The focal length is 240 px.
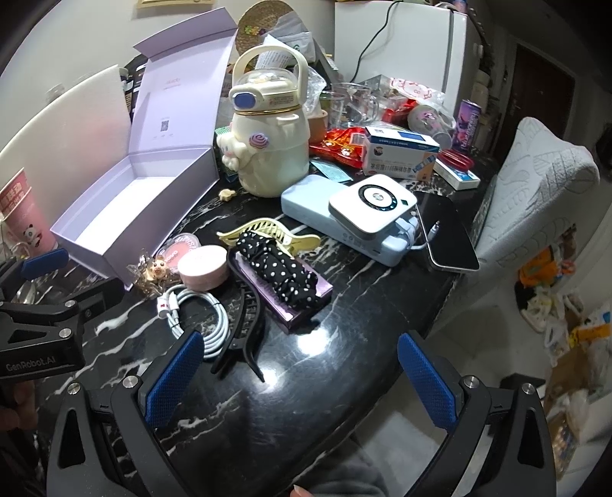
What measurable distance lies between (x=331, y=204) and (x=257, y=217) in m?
0.11

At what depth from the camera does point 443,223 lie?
0.27m

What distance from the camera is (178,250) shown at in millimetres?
238

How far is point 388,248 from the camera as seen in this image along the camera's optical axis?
0.698ft

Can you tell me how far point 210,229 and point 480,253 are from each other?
0.35 m

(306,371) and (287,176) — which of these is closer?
(306,371)

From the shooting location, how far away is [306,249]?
214mm

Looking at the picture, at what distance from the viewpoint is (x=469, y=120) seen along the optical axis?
0.39 metres

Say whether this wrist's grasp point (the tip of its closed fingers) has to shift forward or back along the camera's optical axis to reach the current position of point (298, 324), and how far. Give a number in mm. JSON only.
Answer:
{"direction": "forward", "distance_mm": 64}

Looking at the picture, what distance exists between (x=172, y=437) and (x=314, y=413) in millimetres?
115

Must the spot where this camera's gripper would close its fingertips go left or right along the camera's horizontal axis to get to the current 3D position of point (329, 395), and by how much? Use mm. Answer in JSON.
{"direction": "right", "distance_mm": 20}

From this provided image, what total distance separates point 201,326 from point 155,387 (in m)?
0.14

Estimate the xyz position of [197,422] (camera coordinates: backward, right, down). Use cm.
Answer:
(-13.6, -8.0, 12.3)

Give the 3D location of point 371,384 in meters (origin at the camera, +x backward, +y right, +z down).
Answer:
(-0.158, 0.054, 0.095)

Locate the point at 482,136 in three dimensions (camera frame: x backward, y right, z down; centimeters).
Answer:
(-98.2, 112.5, -77.5)

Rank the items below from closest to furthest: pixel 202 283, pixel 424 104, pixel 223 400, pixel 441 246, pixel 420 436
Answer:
pixel 223 400, pixel 202 283, pixel 441 246, pixel 420 436, pixel 424 104

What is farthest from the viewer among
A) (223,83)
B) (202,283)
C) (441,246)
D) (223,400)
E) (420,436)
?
(420,436)

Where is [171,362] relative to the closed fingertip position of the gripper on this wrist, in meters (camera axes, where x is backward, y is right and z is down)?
(0.052, -0.053, 0.004)

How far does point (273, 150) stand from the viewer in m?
0.24

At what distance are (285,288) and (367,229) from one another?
0.09 metres

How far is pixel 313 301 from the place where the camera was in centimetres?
17.1

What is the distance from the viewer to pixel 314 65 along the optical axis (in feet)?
1.28

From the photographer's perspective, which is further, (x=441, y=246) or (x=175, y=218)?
(x=175, y=218)

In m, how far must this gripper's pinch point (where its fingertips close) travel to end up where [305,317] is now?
0.07

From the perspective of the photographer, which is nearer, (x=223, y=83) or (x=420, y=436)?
(x=223, y=83)

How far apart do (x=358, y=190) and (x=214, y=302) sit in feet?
0.58

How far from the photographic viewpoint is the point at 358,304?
0.20m
